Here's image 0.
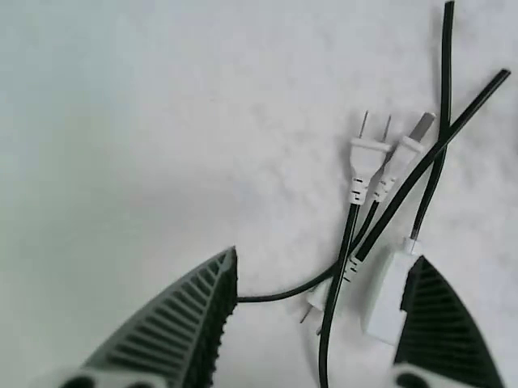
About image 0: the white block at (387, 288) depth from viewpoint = 21.9 centimetres
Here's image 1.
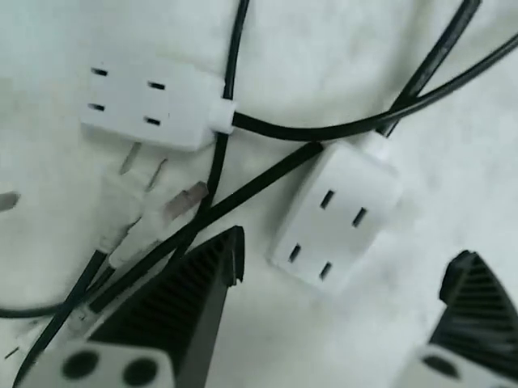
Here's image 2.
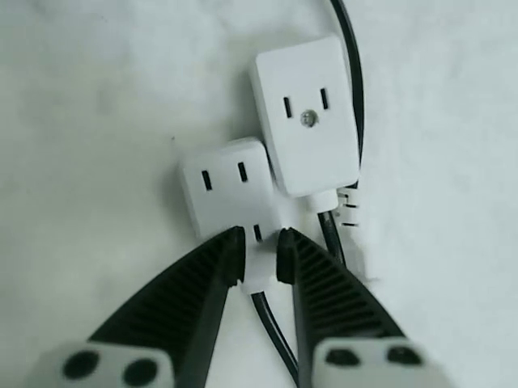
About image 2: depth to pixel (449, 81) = 14.8 centimetres
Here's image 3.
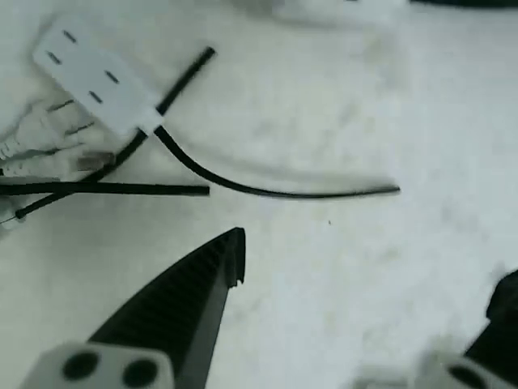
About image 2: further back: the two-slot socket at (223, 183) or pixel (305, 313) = the two-slot socket at (223, 183)
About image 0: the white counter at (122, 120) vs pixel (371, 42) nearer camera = pixel (371, 42)
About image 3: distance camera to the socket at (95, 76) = 17.9 centimetres
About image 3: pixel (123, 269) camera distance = 20.6 centimetres
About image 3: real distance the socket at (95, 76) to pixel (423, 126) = 16.4 centimetres
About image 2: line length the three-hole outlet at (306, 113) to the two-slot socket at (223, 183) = 3.8 centimetres
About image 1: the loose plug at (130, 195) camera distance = 15.9 centimetres
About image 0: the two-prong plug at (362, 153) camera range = 21.3 centimetres
